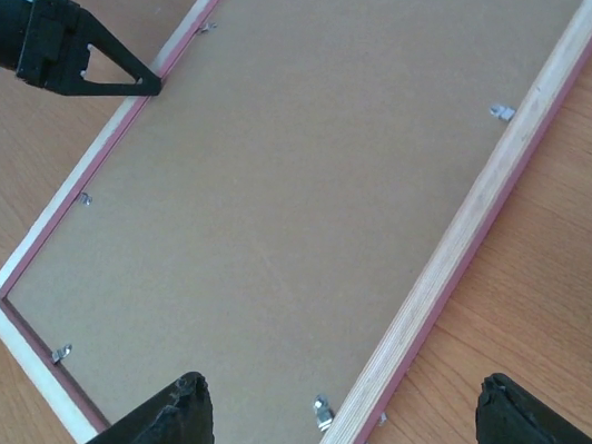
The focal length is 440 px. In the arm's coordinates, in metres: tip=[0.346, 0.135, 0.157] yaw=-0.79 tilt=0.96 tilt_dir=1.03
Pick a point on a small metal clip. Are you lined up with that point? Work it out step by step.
Small metal clip: at (323, 413)
Spot straight below the gripper: (442, 420)
Offset right in the image ≈ -0.066 m
Offset up in the image ≈ 0.005 m
Image right, in the arm's axes = (cos(yaw), sin(yaw)) = (cos(-0.79), sin(-0.79)) = (0.704, -0.710)
Image up, in the arm's axes = (-sin(yaw), cos(yaw)) = (0.710, 0.704)
Move = offset right * image right + offset up * image up = -0.066 * (0.704, -0.710) + 0.005 * (0.710, 0.704) = (-0.043, 0.050) m
Target = tip + move = (0.346, 0.135) + (-0.043, 0.050) = (0.303, 0.185) m
Length of the move = sqrt((-0.043)^2 + 0.050^2) = 0.066 m
Lined up (within 0.02 m)? 0.066 >= 0.02, so no
